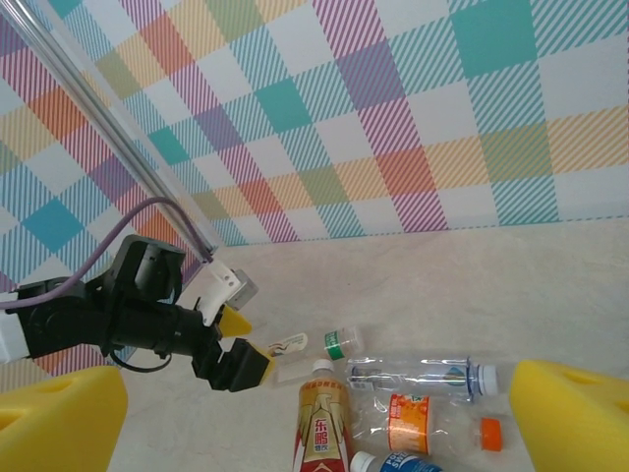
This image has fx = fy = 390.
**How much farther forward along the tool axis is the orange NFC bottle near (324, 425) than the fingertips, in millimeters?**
roughly 232 mm

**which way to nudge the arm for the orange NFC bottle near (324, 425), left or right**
right

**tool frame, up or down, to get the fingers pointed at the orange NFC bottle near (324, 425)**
down

